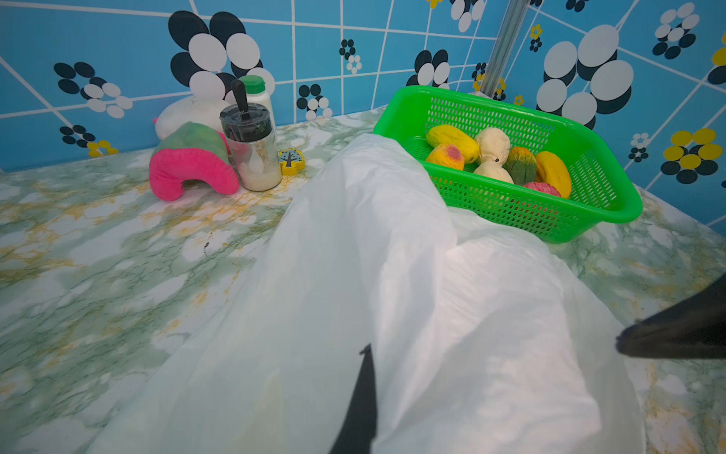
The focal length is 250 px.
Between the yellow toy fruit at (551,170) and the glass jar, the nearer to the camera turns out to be the glass jar.
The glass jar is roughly 0.06 metres across.
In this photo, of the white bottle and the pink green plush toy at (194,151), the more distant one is the white bottle.
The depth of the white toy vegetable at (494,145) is 0.47 metres.
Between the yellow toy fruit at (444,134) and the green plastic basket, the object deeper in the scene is the yellow toy fruit.
